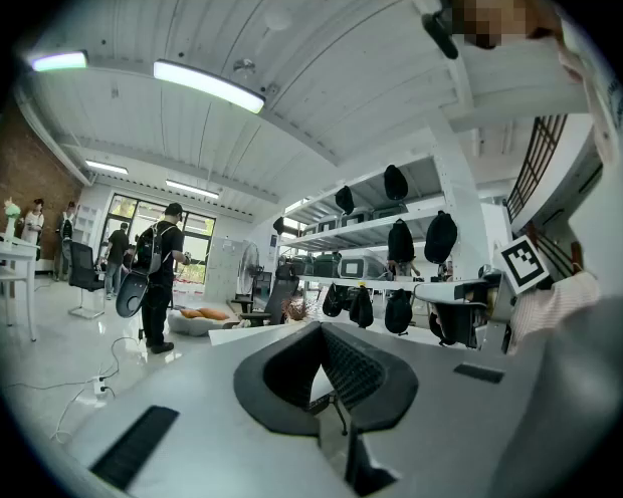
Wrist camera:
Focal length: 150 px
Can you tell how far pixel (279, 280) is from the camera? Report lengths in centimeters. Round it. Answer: about 164 centimeters
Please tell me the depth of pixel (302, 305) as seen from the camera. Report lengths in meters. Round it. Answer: about 0.97 meters
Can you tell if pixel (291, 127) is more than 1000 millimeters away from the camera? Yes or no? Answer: yes
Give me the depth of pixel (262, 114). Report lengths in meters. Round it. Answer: about 1.42 meters
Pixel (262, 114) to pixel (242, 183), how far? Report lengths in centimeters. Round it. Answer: about 201 centimeters
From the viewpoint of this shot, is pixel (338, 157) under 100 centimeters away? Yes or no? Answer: no
